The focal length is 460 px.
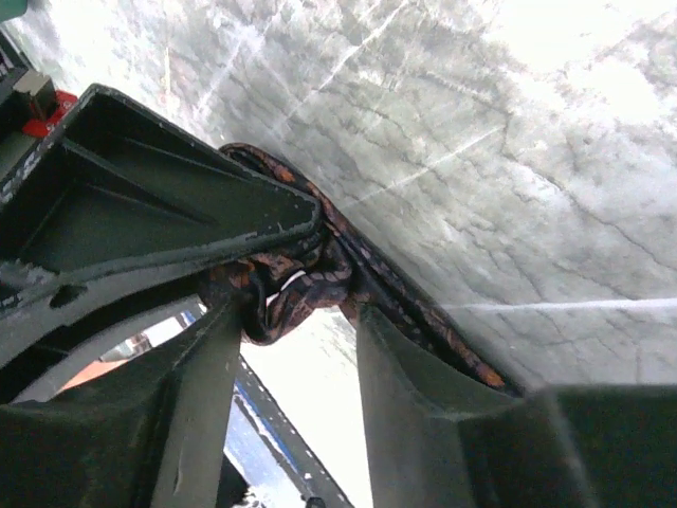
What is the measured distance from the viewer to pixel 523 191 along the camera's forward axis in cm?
9.9

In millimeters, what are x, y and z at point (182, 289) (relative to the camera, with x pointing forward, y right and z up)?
(153, -53, -12)

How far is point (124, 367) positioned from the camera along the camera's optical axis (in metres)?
0.088

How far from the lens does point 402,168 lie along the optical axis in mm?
123

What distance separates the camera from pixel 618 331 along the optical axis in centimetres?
9.9

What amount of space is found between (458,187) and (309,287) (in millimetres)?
58

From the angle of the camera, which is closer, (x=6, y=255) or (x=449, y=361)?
(x=6, y=255)

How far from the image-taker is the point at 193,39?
17.0 centimetres

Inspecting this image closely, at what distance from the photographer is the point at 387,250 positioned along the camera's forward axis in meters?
0.146

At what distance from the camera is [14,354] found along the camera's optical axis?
0.367ft

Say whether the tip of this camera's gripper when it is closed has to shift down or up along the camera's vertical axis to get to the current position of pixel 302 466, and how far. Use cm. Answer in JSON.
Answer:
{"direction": "down", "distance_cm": 16.0}

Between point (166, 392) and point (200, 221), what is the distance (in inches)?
2.72

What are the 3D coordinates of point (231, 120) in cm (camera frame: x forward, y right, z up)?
(18.0, -4.3, 5.3)

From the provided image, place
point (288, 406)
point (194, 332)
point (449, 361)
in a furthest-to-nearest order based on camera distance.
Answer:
1. point (288, 406)
2. point (449, 361)
3. point (194, 332)

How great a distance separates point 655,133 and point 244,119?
0.437 ft

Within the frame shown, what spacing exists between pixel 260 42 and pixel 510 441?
0.441 ft

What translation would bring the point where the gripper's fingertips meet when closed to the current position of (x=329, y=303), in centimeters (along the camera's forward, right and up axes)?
(0.9, 1.1, 0.1)

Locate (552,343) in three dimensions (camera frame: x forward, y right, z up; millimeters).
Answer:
(114, 52, -22)

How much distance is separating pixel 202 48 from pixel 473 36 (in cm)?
11.6

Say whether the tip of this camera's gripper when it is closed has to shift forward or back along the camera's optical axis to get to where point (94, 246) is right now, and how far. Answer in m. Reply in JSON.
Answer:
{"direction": "back", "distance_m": 0.023}

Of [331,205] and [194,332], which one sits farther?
[331,205]

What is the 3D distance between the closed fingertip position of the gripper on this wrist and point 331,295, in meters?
0.013

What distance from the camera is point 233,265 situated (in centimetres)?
14.6

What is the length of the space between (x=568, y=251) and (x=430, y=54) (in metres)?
0.051

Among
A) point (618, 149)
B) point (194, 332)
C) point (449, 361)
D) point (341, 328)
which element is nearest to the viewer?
point (618, 149)

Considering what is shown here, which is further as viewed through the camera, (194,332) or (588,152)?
(194,332)

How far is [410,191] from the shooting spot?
0.409 ft
